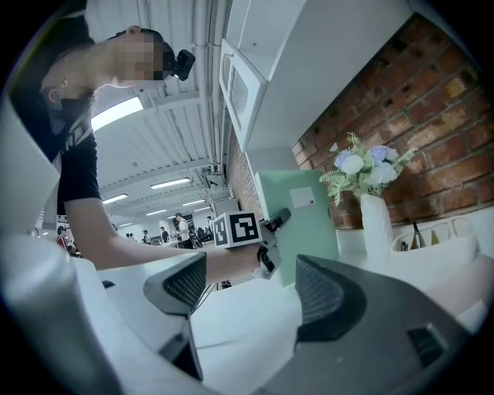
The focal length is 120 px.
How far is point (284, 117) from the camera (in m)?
0.330
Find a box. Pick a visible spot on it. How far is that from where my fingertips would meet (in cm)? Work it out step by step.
Where the fingertips would meet: at (242, 252), depth ≈ 10.7 cm
Box: at (235, 228), depth ≈ 20.2 cm
Ahead = object depth − fingertip depth = 20.2 − 10.7 = 9.5 cm
Right of the fingertips ≈ -1.8 cm
Down from the fingertips ≈ 0.1 cm
Total distance = √(ahead² + right² + down²) = √(9.5² + (-1.8)² + 0.1²) = 9.7 cm
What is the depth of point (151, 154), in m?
2.159
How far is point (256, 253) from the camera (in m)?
0.226
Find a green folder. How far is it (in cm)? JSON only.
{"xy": [309, 234], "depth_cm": 31.1}
